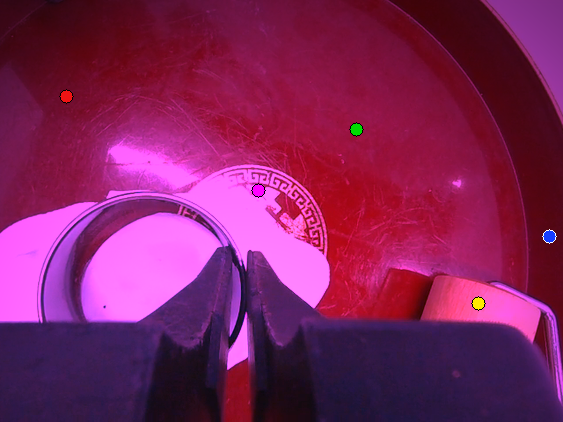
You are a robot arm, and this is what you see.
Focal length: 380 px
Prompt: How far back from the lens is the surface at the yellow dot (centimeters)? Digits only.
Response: 15.6

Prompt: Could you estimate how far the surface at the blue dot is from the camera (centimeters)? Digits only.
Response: 19.6

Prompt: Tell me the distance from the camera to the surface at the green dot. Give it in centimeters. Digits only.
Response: 18.7

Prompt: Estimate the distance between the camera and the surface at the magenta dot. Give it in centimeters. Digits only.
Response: 17.3

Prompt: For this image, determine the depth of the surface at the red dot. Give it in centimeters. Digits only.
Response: 15.7

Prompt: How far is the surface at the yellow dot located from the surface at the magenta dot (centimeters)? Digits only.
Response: 10.0

